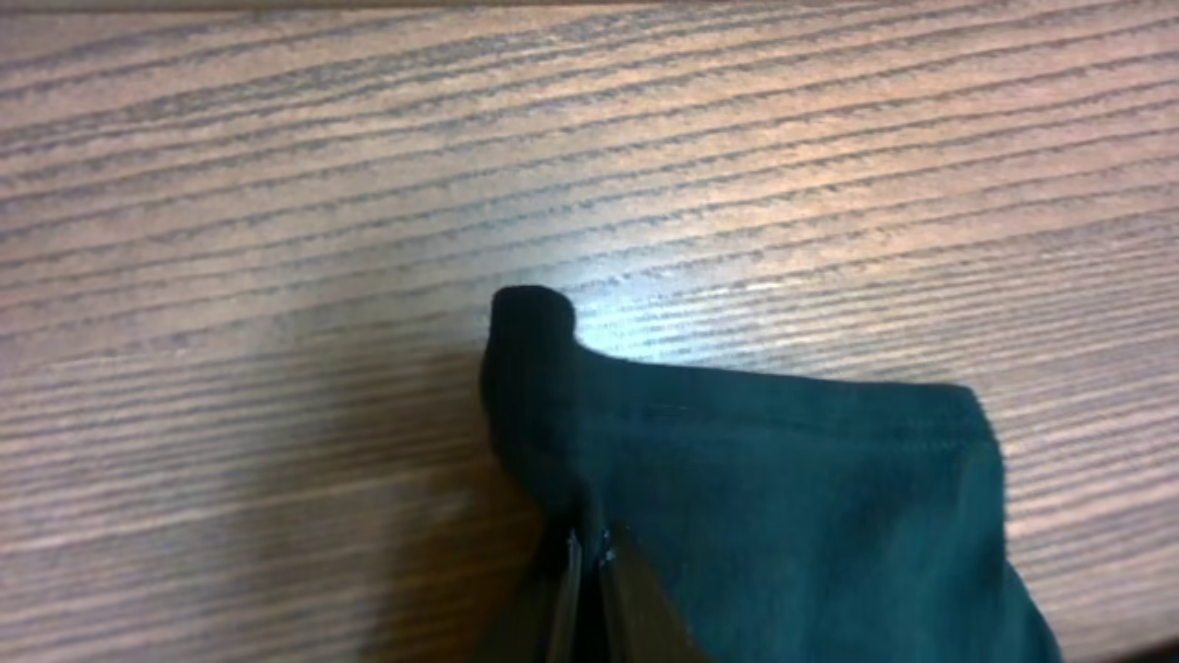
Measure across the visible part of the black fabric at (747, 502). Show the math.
True size: about 13.6 cm
Edges: (494, 442), (1009, 564)
Size in the image = sqrt((1009 - 494)^2 + (564 - 442)^2) = 529 px
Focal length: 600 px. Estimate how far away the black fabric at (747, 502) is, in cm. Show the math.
Depth = focal length * true size / size in the image = 600 * 13.6 / 529 = 15.4 cm
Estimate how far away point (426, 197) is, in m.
0.15
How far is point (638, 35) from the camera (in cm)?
16.2
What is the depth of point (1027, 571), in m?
0.16
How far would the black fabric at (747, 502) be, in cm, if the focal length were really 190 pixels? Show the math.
Depth = focal length * true size / size in the image = 190 * 13.6 / 529 = 4.9 cm
